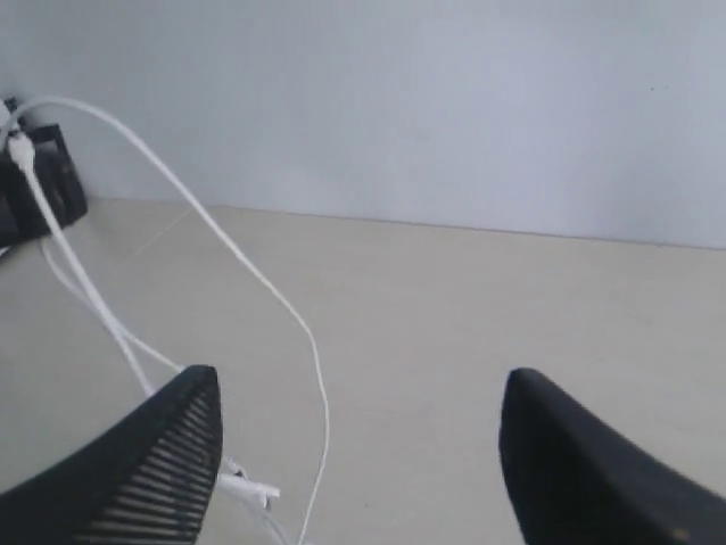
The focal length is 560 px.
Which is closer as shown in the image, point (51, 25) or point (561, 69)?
point (561, 69)

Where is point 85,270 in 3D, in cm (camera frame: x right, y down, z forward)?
(-47.0, -0.4, 95.9)

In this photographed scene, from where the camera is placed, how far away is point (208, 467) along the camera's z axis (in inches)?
4.28

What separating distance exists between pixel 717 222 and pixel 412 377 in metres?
0.308

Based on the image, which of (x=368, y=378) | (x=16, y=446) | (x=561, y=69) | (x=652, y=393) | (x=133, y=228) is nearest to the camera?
(x=652, y=393)

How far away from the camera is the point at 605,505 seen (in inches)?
2.97

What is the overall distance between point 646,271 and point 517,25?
261 millimetres

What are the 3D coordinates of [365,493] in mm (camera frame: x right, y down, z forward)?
(2, 178, 463)

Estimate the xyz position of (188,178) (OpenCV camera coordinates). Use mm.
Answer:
(-308, -167, 986)

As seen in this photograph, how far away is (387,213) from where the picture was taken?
2.468ft

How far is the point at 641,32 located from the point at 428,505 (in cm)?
40.0

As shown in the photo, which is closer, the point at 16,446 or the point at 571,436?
the point at 571,436

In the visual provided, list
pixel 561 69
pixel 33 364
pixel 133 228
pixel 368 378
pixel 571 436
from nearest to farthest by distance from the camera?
pixel 571 436, pixel 561 69, pixel 368 378, pixel 33 364, pixel 133 228

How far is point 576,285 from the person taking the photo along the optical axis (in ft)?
1.832

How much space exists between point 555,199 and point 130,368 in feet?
1.765

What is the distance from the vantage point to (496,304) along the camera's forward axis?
574 mm

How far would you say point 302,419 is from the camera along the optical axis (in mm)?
544

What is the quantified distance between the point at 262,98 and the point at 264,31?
10.0 centimetres

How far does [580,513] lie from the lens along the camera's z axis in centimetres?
8.3

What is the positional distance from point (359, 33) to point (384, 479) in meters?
0.436

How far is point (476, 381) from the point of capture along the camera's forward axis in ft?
1.672

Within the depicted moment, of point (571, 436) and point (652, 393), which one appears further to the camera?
point (652, 393)

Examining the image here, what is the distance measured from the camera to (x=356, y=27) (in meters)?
0.580
